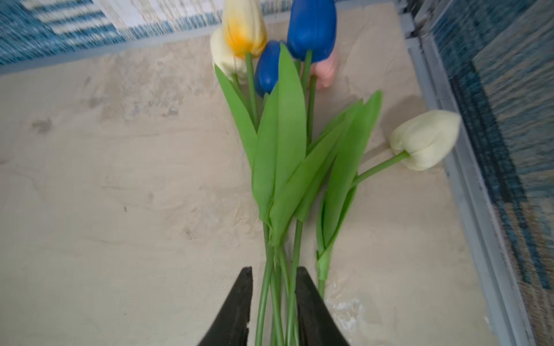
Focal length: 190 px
Q: Relative to the camera, is point (121, 150) farther off than point (159, 315)?
Options: No | Yes
A: Yes
Q: Relative to the camera, is point (311, 82) farther off than point (69, 16)?
Options: Yes | No
A: No
Q: Relative to the camera, is point (304, 154) farther off than point (163, 225)?
Options: Yes | No
A: No
Q: Along the viewing direction, how far away is point (139, 285)?
Options: 91mm | 282mm | 160mm
A: 160mm
Q: Distance between point (163, 225) and point (121, 150) please
Options: 84mm | 173mm | 120mm
A: 84mm
Q: Work out how far point (69, 16) is from point (139, 285).
Options: 276mm | 399mm | 833mm | 576mm
A: 276mm
